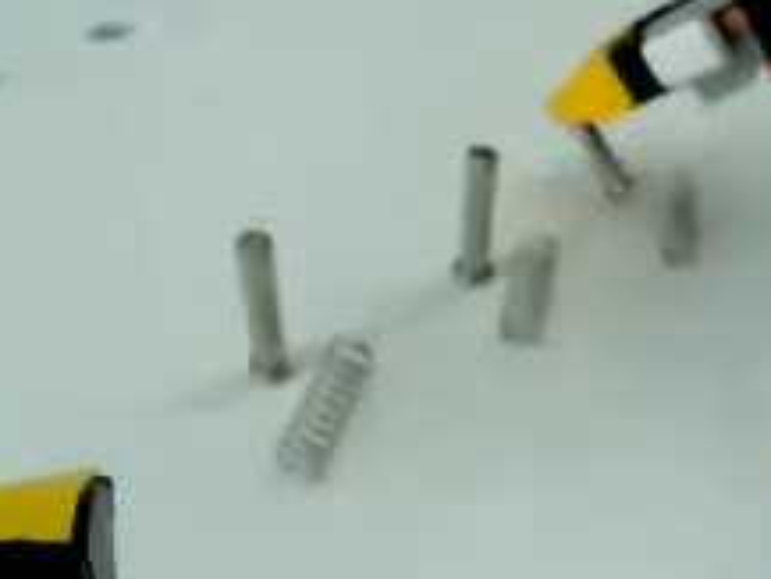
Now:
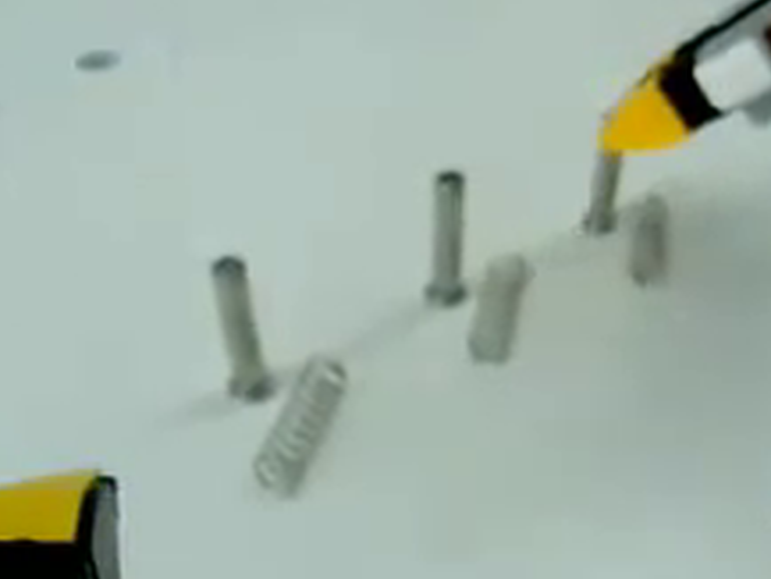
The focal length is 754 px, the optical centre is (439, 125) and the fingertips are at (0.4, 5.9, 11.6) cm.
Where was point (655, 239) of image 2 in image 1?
[685, 222]
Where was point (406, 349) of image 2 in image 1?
[434, 329]
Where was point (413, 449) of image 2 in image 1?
[442, 433]
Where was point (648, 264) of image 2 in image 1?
[678, 246]
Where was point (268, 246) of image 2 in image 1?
[290, 221]
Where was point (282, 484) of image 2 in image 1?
[305, 468]
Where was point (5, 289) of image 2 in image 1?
[12, 265]
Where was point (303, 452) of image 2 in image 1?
[327, 435]
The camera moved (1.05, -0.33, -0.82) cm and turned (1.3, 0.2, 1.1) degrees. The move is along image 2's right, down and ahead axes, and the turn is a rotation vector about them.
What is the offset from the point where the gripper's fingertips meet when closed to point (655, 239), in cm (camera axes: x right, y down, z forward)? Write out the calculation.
In image 1: (685, 222)
Lens distortion: too large to triangulate
Estimated depth ≈ 33.4 cm
Right of the camera ≈ 9.9 cm
Down from the camera ≈ 5.2 cm
From the fingertips = (right, down, depth) - fingertips = (9.9, 5.2, 33.4) - (0.4, 5.9, 11.6) = (9.5, -0.7, 21.8) cm
Would closing now pinch that exact spot? no
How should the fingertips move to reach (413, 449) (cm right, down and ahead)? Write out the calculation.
In image 1: (442, 433)
Lens distortion: significant, but it mostly cancels in the depth
Corrected for the turn = (442, 433) rotated by (-1.3, -0.2, -1.1) degrees = (446, 453)
Shift in x = 446 - 413 = 33 px
Pixels from centre = 446 - 439 = 7 px
Depth = (focal length × move right - pixels from centre × move ahead) / shift = (754 × 1.05 - 7 × (-0.82)) / 33 = (791.7 - (-5.74)) / 33 = 797.44 / 33 = 24.2 cm
Right of the camera ≈ -0.9 cm
Down from the camera ≈ 11.1 cm
From the fingertips = (right, down, depth) - fingertips = (-0.9, 11.1, 24.2) - (0.4, 5.9, 11.6) = (-1.3, 5.2, 12.6) cm
Would closing now pinch that exact spot? no
